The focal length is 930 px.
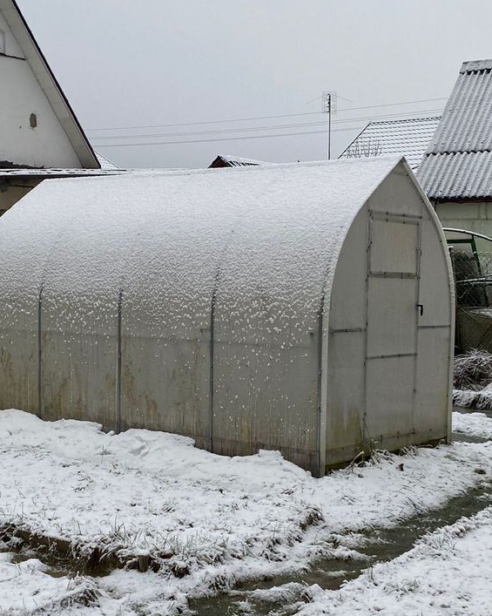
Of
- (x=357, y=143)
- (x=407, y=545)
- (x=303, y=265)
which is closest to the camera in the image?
(x=407, y=545)

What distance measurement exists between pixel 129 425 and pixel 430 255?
3665 mm

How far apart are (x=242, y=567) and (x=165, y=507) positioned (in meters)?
1.30

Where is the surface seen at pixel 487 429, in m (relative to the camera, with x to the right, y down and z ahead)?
(2.92, 1.46, 11.24)

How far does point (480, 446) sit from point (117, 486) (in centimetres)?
431

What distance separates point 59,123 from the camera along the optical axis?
74.4ft

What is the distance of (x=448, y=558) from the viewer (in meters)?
6.37

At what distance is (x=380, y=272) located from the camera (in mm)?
9049

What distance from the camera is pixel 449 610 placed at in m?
5.36

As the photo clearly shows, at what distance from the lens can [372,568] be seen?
6.08m

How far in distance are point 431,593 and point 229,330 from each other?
3705 millimetres

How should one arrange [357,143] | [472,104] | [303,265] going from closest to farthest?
[303,265] → [472,104] → [357,143]

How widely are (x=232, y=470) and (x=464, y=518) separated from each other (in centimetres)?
204

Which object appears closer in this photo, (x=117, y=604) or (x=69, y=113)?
(x=117, y=604)

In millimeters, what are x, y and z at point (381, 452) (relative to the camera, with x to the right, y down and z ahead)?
(1314, 1399, 8982)

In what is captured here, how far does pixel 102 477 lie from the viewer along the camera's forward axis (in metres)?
8.17

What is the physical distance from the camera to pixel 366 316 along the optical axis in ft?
28.9

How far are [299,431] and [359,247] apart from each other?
5.96 ft

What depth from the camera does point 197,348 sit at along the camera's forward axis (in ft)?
29.4

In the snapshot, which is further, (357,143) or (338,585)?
(357,143)

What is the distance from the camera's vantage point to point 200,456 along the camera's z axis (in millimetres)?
8599

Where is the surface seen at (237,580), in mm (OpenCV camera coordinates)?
(-55, 1725, 5862)

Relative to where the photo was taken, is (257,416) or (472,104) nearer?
(257,416)
